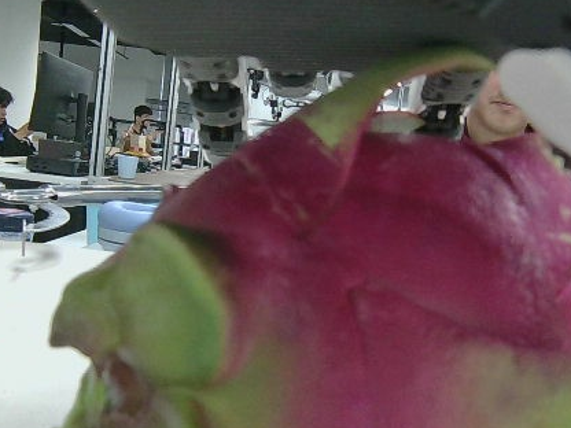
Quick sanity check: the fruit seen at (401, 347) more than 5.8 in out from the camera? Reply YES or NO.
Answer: NO
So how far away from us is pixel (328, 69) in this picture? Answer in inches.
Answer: 4.1
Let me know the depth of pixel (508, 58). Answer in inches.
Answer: 3.3
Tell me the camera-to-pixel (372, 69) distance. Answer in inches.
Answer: 3.9
